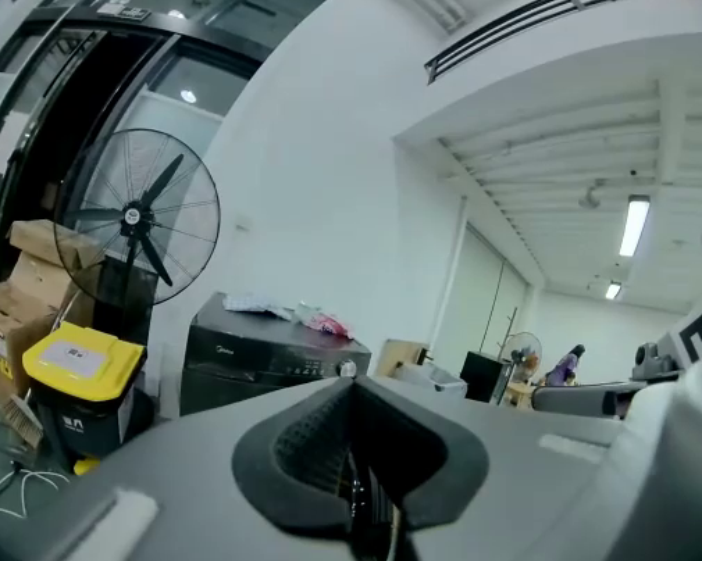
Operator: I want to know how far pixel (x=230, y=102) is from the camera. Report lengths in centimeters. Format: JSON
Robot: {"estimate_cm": 118.1}
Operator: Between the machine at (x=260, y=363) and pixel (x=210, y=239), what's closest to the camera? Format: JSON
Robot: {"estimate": "machine at (x=260, y=363)"}
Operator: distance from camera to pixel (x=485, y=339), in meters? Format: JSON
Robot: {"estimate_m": 3.171}
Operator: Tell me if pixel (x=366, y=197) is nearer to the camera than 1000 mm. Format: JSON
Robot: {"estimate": false}
